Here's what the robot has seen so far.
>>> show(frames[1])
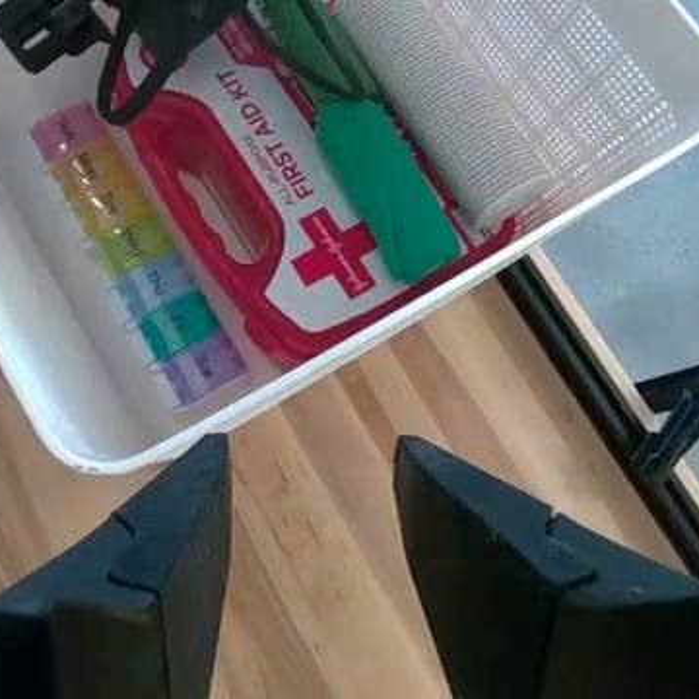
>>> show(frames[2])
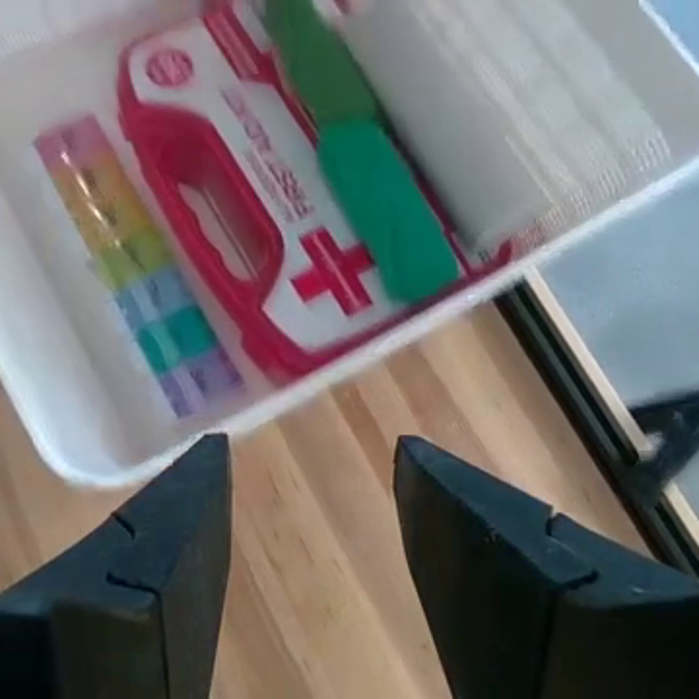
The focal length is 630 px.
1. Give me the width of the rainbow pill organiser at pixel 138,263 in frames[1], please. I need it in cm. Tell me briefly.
Roughly 4.8 cm.
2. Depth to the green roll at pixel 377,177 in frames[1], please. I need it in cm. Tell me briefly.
Roughly 35.9 cm from the viewpoint.
